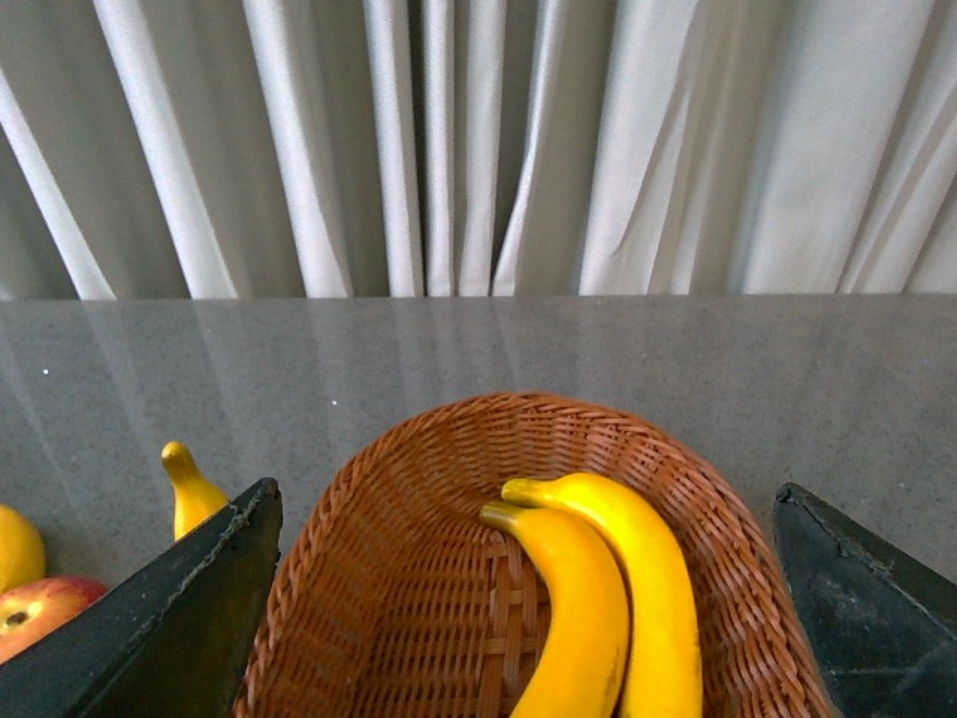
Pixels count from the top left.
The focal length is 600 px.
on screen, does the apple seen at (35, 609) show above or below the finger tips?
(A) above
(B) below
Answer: (B)
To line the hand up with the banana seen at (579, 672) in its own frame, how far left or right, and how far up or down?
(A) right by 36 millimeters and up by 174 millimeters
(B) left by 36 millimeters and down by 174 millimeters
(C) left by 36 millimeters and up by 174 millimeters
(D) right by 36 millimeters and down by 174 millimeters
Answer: (D)
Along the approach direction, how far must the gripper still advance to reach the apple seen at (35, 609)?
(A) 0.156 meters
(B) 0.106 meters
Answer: (B)
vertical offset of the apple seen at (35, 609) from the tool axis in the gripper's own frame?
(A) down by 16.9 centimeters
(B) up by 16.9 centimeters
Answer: (A)
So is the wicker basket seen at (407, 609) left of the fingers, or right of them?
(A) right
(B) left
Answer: (B)
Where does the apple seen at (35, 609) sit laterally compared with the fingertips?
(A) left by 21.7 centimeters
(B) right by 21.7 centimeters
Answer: (A)
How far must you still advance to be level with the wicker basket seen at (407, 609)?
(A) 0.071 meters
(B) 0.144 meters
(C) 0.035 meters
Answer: (B)
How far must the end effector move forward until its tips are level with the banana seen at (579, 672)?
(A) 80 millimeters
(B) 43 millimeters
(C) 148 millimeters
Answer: (A)
